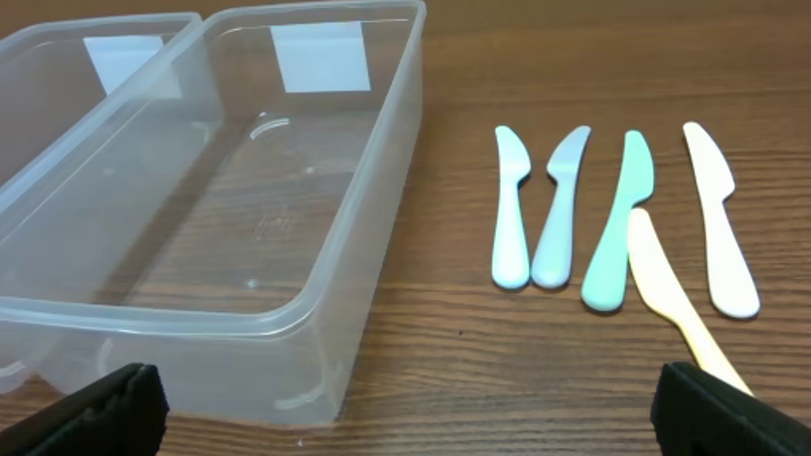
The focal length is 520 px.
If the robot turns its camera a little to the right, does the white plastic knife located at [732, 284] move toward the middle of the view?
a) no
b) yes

b) yes

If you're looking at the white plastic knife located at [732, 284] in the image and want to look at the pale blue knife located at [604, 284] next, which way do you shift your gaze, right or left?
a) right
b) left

b) left

